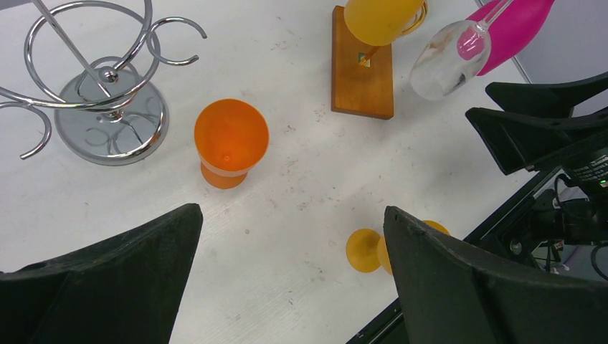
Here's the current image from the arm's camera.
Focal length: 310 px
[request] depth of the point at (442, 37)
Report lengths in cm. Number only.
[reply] 35.1
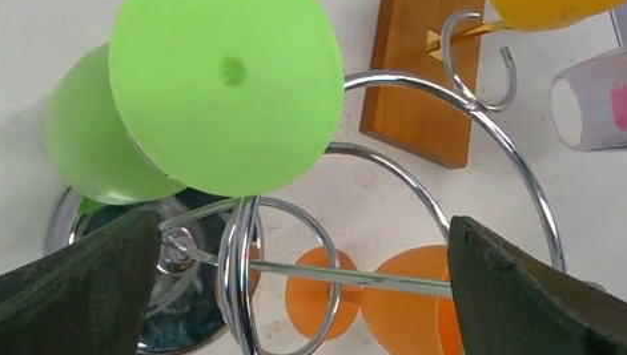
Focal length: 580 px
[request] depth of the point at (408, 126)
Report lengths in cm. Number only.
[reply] 51.8
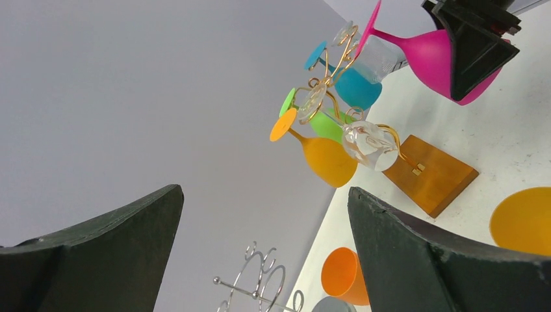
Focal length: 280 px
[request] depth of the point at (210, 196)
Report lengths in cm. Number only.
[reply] 73.7
